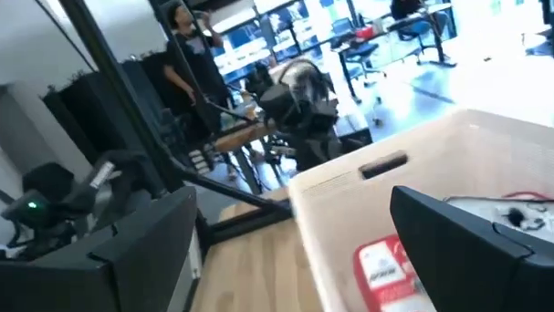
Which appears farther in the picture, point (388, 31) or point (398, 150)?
point (388, 31)

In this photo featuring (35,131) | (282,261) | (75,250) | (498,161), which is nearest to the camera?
(75,250)

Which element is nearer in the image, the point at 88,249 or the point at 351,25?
the point at 88,249

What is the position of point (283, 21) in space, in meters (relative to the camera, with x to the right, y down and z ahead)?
(0.094, -1.999, 4.384)

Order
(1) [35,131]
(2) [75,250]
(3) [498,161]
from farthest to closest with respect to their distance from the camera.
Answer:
(1) [35,131] → (3) [498,161] → (2) [75,250]

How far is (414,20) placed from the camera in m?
4.218

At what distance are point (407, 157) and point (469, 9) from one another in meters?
4.870

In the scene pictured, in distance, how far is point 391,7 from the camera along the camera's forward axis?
4.289m

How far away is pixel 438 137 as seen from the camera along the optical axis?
0.436 metres

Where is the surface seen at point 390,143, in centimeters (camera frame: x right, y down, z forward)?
(16.9, -1.9, 44.5)

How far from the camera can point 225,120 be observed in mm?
2031

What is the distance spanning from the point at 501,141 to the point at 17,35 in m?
4.570

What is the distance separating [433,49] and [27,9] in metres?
5.152

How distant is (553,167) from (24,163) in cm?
434.5

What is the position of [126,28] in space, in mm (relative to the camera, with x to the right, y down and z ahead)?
(-1844, -1560, 3575)

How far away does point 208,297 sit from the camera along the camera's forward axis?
0.609 m

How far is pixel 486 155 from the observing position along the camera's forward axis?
414mm

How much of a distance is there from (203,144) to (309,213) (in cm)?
158.7

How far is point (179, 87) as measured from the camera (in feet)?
7.076

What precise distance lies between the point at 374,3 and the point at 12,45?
4.696m

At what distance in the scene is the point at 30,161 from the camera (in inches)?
131.92

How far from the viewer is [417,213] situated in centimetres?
9.1

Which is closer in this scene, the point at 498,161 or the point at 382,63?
the point at 498,161
